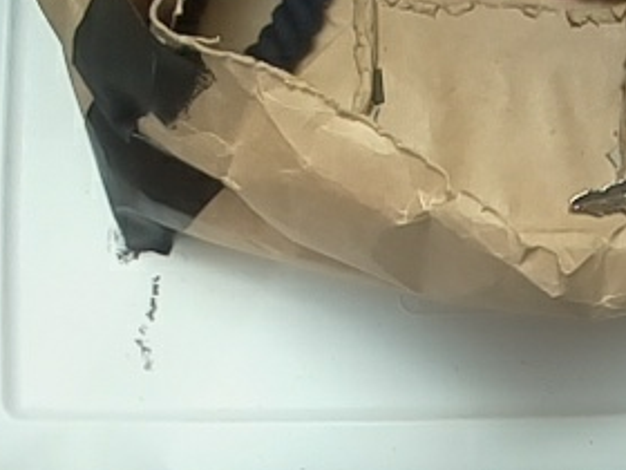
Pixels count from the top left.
[request] Give the 3D distance separating the point at (560, 468) and the point at (336, 247).
[reply] 146 mm
[request] Can you tell how far the point at (504, 175) is from the camera?
[reply] 294 mm
[request] Tell me: the point at (238, 289) or the point at (336, 247), which is nearer the camera?
[reply] the point at (336, 247)
[request] From where this photo was taken, how far away is the point at (425, 435)?
[reply] 277 mm
[request] How far from the camera would you say the point at (548, 16) is?
[reply] 304 mm
[request] What depth does the camera see the point at (560, 468) at?
[reply] 270 mm
[request] Is the separation between the point at (450, 316) and the camera under 190 mm?
[reply] no
